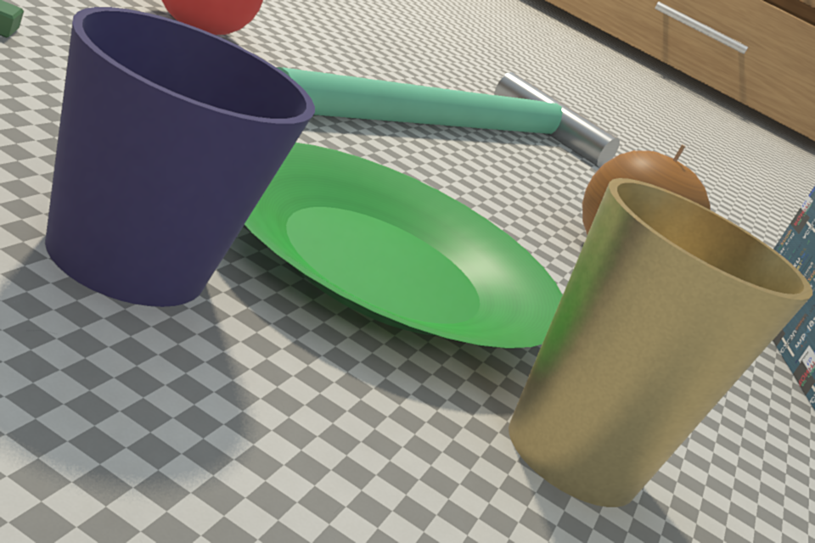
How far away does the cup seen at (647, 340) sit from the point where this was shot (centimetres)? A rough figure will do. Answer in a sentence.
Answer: From the lens, the cup seen at (647, 340) is about 31 centimeters away.
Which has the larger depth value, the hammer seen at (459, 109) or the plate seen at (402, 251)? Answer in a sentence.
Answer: Ranking the hammer seen at (459, 109) and the plate seen at (402, 251) by depth, the farther comes out as the hammer.
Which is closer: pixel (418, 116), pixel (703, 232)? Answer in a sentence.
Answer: Of pixel (703, 232) and pixel (418, 116), the one nearer the lens is pixel (703, 232).
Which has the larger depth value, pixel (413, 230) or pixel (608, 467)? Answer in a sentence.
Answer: Of the pair pixel (413, 230) and pixel (608, 467), the one farther out is pixel (413, 230).
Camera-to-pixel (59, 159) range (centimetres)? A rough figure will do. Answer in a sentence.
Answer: Measured from the camera, pixel (59, 159) is 32 centimeters away.
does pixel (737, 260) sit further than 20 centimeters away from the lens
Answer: yes
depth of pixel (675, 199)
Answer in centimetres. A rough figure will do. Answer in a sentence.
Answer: Measured from the camera, pixel (675, 199) is 36 centimeters away.
